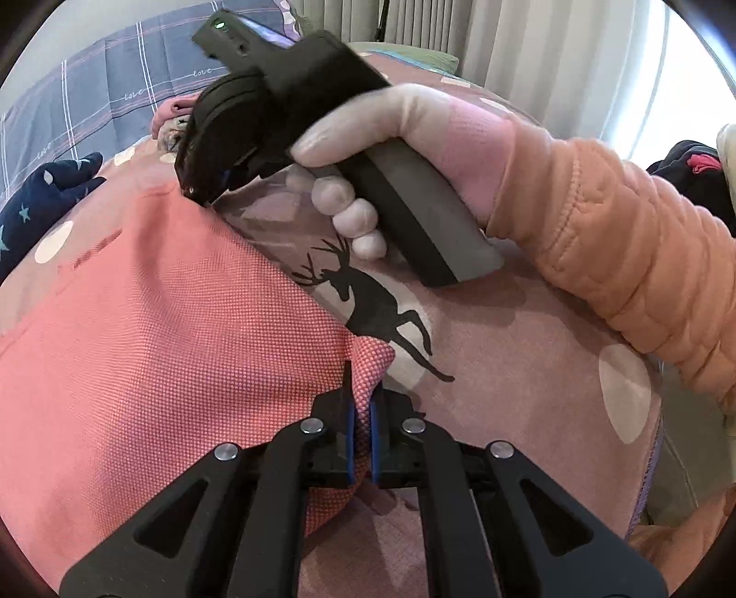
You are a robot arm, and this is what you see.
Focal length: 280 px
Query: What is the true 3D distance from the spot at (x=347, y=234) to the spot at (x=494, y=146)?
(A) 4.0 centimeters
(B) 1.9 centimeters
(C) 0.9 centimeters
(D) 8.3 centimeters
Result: D
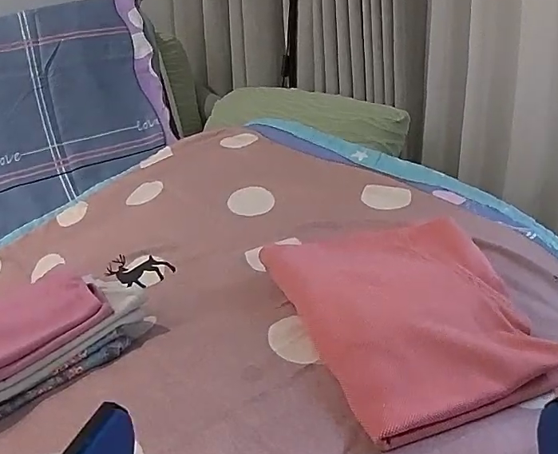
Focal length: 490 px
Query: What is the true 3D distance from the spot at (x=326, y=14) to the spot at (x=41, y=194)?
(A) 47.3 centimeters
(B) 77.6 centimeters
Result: B
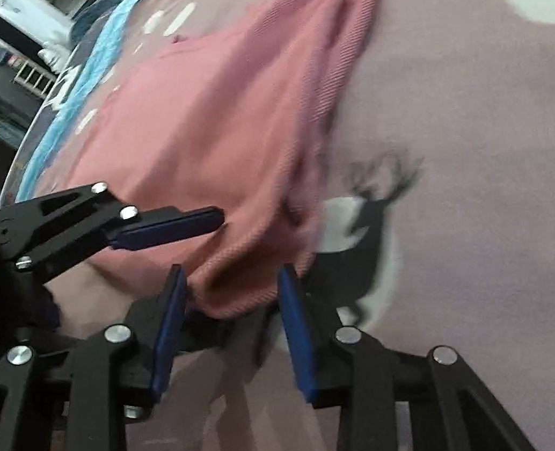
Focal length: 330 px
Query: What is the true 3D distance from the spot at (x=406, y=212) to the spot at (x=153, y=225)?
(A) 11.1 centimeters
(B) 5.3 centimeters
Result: A
